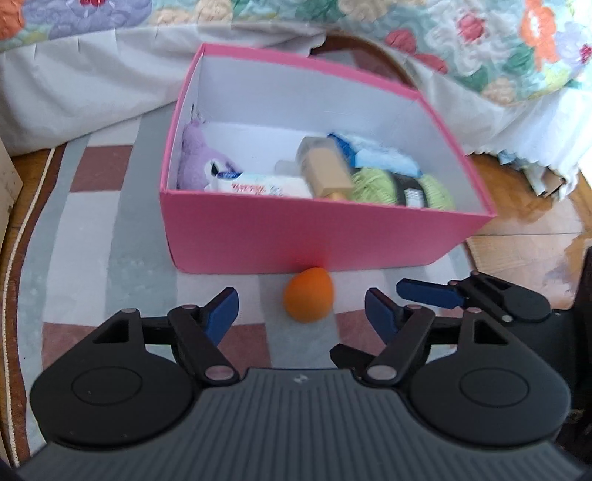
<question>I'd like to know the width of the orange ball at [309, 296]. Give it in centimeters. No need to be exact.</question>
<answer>Approx. 4 centimeters</answer>
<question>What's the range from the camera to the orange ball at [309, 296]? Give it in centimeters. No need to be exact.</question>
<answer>Approx. 21 centimeters</answer>
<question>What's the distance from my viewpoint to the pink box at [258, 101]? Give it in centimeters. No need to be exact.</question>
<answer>Approx. 31 centimeters</answer>
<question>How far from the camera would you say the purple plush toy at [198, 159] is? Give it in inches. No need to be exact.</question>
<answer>Approx. 8 inches</answer>
